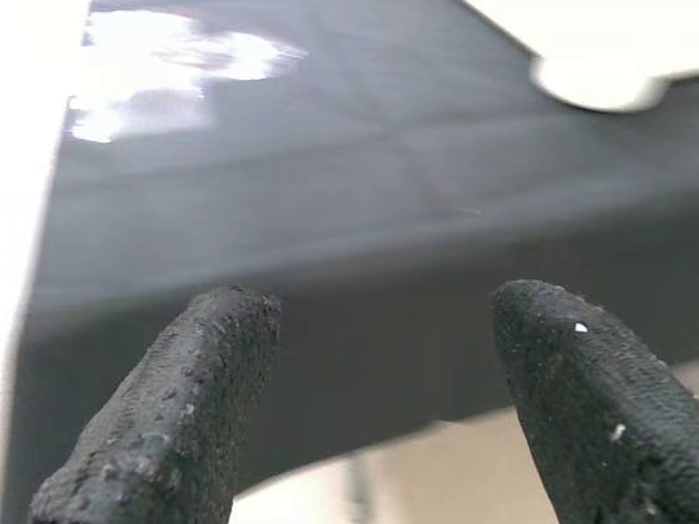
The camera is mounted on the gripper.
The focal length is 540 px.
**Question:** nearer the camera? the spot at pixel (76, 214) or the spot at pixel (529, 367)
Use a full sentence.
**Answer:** When the spot at pixel (76, 214) and the spot at pixel (529, 367) are compared by distance to the camera, the closer is the spot at pixel (529, 367).

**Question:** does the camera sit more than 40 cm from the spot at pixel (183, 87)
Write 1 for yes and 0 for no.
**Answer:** 0

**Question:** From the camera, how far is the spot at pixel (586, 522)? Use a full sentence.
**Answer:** Seen from the camera, the spot at pixel (586, 522) lies at a depth of 6.8 cm.

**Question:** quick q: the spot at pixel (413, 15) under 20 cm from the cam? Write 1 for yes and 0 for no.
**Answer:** 0

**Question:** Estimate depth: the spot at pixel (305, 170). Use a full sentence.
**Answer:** The spot at pixel (305, 170) has a depth from the camera of 24.0 cm.

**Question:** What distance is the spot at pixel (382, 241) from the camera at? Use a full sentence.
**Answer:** Seen from the camera, the spot at pixel (382, 241) lies at a depth of 21.5 cm.

